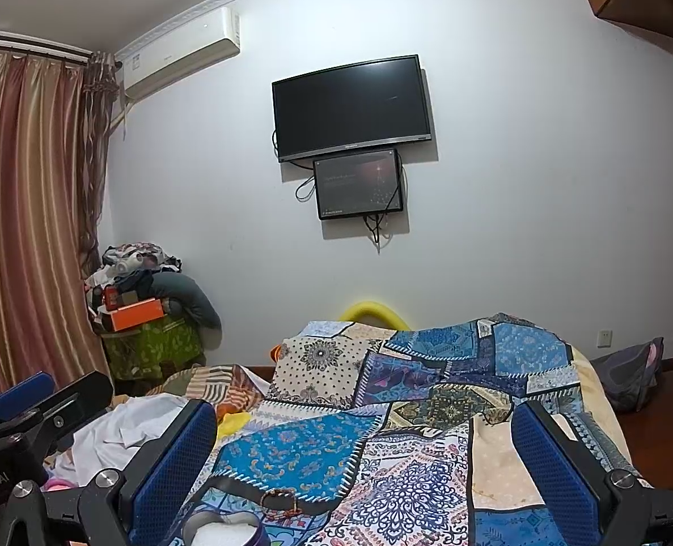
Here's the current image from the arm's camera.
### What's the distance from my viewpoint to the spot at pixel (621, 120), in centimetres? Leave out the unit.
121.5

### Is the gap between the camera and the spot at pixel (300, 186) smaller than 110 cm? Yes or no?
No

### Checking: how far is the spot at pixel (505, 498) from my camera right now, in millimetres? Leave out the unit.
296

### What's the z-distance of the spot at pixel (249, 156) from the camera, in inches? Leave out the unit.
69.1

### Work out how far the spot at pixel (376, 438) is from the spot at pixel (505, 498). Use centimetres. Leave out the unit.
23.3

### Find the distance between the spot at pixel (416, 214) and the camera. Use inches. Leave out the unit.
62.5

